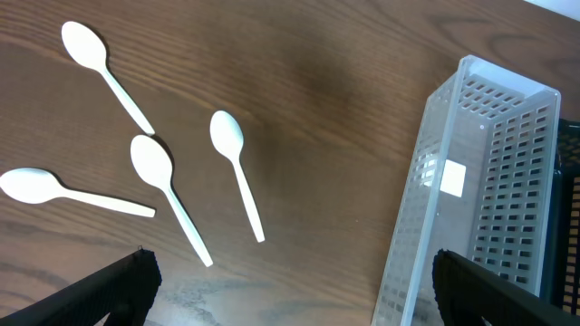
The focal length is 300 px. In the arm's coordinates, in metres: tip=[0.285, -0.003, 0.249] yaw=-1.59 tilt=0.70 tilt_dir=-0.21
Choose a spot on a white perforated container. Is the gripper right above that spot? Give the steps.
White perforated container: at (476, 200)
Going straight down, the gripper lands at: (254, 242)
Gap right in the image ≈ 0.294 m
Gap up in the image ≈ 0.055 m
Image right, in the arm's axes = (cos(yaw), sin(yaw)) = (cos(-1.59), sin(-1.59)) = (-0.019, -1.000)
Image up, in the arm's axes = (-sin(yaw), cos(yaw)) = (1.000, -0.019)
Move = gap right × image right + gap up × image up = 0.294 × (-0.019, -1.000) + 0.055 × (1.000, -0.019) = (0.049, -0.295) m
New position = tip + move = (0.285, -0.003) + (0.049, -0.295) = (0.334, -0.298) m
Length of the move = √(0.049² + (-0.295)²) = 0.299 m
Lined up (within 0.02 m)? 0.299 ≥ 0.02, so no
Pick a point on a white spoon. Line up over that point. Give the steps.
White spoon: at (31, 185)
Going straight down, the gripper lands at: (254, 242)
Gap right in the image ≈ -0.247 m
Gap up in the image ≈ 0.059 m
Image right, in the arm's axes = (cos(yaw), sin(yaw)) = (cos(-1.59), sin(-1.59)) = (-0.019, -1.000)
Image up, in the arm's axes = (-sin(yaw), cos(yaw)) = (1.000, -0.019)
Move = gap right × image right + gap up × image up = -0.247 × (-0.019, -1.000) + 0.059 × (1.000, -0.019) = (0.064, 0.246) m
New position = tip + move = (0.285, -0.003) + (0.064, 0.246) = (0.349, 0.243) m
Length of the move = √(0.064² + 0.246²) = 0.254 m
Lined up before moving (within 0.02 m)? 0.254 ≥ 0.02, so no
